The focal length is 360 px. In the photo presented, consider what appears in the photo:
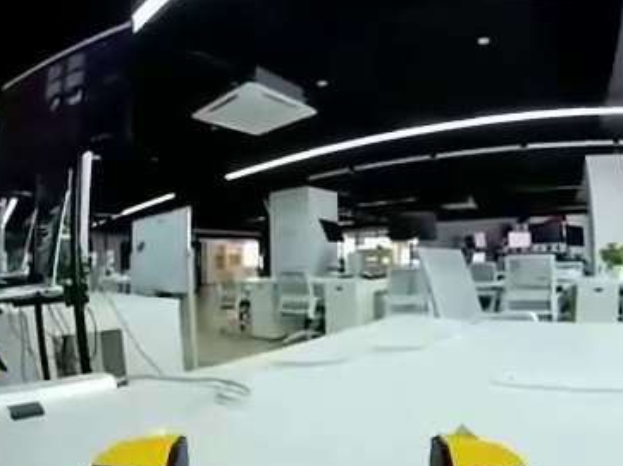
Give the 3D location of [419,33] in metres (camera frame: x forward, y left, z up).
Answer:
(2.505, -0.848, 1.622)

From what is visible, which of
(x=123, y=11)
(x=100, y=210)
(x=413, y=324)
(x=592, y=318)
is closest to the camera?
(x=413, y=324)

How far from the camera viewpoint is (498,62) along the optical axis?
2728 millimetres

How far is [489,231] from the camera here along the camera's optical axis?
4.835 m

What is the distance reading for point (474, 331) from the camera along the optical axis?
0.865 metres

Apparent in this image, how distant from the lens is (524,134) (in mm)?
4174

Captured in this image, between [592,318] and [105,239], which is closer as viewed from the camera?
[592,318]

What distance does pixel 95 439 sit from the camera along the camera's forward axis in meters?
0.289

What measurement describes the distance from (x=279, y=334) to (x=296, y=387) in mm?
3893

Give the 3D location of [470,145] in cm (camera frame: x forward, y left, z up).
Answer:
(458.1, -217.9, 125.9)

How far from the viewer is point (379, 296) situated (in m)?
4.010

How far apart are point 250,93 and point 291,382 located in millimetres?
3009

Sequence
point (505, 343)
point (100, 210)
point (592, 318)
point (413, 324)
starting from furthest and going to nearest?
point (100, 210) → point (592, 318) → point (413, 324) → point (505, 343)

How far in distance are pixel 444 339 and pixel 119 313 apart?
1698 mm

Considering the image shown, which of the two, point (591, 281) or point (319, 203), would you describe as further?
point (319, 203)

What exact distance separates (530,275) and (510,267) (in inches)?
7.99

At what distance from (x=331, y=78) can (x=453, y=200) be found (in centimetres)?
260.8

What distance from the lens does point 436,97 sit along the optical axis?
3.530 metres

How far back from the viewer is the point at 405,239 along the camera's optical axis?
14.293 ft

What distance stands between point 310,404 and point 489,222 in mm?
5142

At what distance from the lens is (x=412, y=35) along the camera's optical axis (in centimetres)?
253.9

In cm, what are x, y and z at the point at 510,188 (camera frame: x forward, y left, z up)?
(466.2, -285.2, 71.5)

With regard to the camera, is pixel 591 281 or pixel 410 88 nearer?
pixel 591 281
